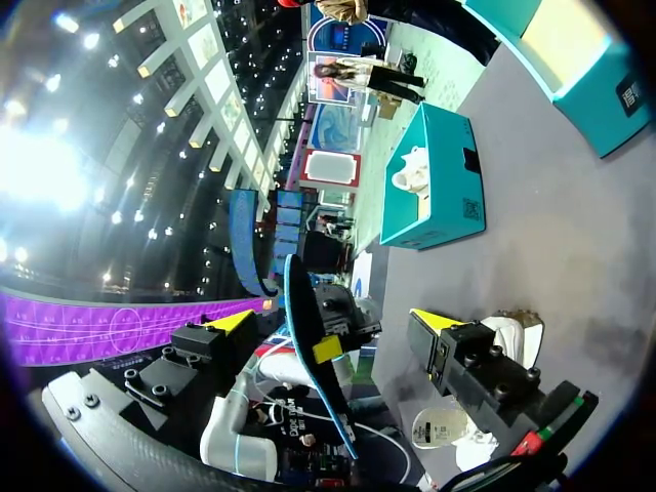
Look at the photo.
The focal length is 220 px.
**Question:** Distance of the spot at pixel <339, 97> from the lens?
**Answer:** Approximately 6.47 m.

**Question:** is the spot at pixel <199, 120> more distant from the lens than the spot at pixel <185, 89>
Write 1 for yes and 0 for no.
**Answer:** 1

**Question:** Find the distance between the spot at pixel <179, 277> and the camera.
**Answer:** Approximately 5.75 m.

